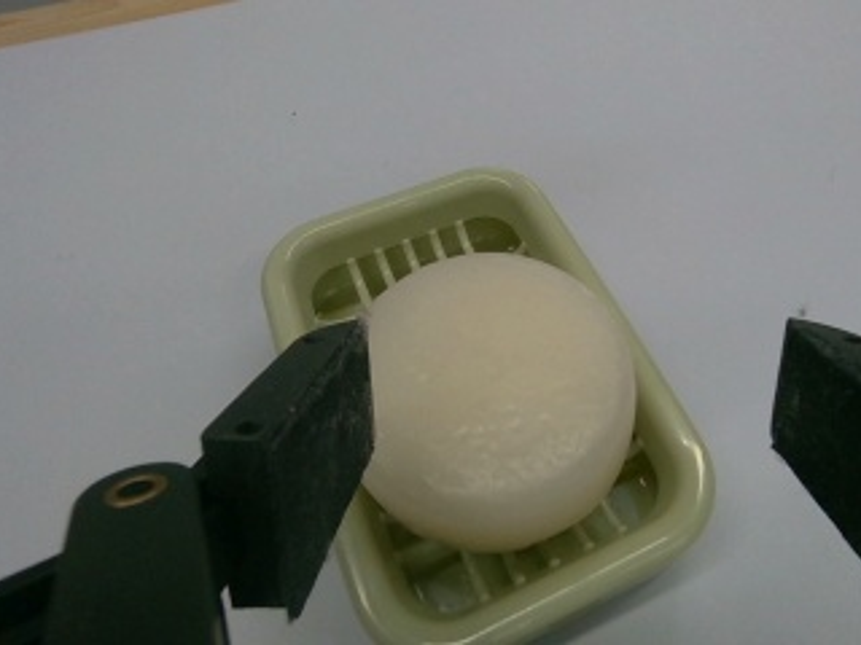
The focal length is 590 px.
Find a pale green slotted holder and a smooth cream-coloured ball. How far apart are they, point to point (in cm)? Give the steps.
Pale green slotted holder: pixel (453, 221), depth ≈ 18.0 cm
Smooth cream-coloured ball: pixel (496, 342), depth ≈ 13.0 cm
Offset across the image ≈ 3.8 cm
Depth offset = 18.0 − 13.0 = 5.0 cm
Total distance = √(offset across the image² + depth offset²) = √(3.8² + 5.0²) = 6.3 cm
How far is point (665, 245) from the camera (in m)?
0.203
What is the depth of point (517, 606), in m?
0.119
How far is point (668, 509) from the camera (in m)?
0.130
